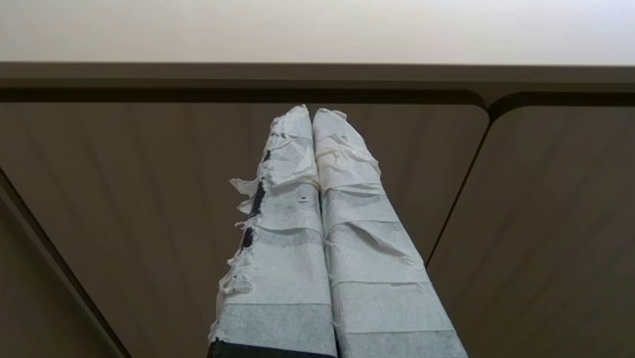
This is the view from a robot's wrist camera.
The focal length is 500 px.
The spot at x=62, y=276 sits 60.6 centimetres from the camera.
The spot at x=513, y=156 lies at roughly 41.6 centimetres from the camera.
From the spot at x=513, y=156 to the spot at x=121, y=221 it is 35.7 centimetres.
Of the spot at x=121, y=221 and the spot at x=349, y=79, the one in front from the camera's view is the spot at x=349, y=79.
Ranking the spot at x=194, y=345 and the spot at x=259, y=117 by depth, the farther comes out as the spot at x=194, y=345.
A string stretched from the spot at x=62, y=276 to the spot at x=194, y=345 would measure 23.9 centimetres.
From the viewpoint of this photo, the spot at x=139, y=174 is 41.8 centimetres away.
